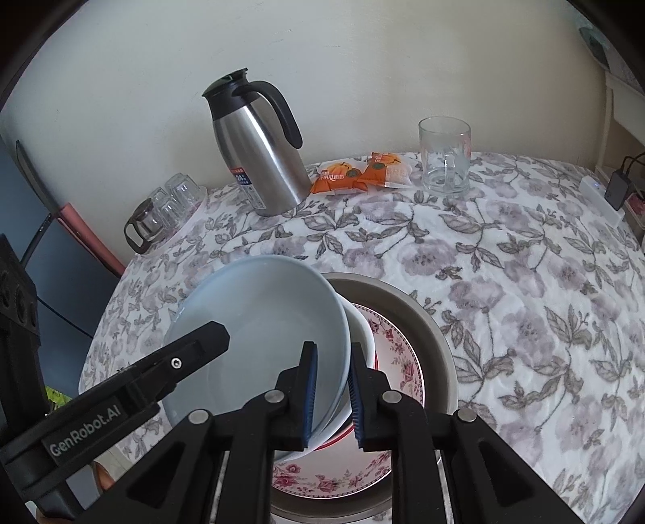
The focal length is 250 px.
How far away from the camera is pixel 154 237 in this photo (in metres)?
0.551

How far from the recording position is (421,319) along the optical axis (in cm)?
19.8

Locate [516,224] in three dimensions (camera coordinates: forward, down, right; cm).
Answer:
(27.6, -8.7, 27.6)

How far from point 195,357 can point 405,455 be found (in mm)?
100

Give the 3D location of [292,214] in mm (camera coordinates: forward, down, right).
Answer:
(431, -125, -62)

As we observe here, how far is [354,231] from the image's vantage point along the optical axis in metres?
0.355

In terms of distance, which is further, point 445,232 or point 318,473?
point 445,232

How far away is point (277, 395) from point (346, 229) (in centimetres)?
31.3

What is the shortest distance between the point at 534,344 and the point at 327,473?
24.4 centimetres

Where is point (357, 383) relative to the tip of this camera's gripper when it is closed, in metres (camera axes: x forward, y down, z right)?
(-0.040, 0.002, 0.010)

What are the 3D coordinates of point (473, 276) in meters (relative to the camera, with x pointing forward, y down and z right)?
(0.262, -0.009, 0.176)

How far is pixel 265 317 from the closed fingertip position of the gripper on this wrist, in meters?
0.054

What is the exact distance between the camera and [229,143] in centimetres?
33.8

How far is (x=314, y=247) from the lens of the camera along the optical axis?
0.361 m

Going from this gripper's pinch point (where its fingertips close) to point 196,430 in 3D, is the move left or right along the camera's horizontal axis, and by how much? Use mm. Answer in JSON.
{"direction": "left", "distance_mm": 40}

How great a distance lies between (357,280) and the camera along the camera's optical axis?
0.238m

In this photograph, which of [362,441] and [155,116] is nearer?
[362,441]

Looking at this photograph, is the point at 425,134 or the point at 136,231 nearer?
the point at 425,134

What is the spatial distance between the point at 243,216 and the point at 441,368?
45.8 centimetres

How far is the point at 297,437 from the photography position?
2.47 inches

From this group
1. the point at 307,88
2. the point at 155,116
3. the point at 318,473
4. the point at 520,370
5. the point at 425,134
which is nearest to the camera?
the point at 318,473

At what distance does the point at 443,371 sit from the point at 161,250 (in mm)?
647

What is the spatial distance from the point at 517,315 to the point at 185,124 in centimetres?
79.2

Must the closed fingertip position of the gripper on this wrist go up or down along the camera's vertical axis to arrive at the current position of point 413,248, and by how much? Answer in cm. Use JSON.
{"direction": "up", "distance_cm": 8.4}

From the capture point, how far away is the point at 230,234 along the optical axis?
1.513 feet

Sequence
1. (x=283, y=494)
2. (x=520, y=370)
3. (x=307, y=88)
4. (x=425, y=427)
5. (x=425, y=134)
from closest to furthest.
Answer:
(x=425, y=427), (x=283, y=494), (x=520, y=370), (x=425, y=134), (x=307, y=88)

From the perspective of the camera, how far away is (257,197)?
417 millimetres
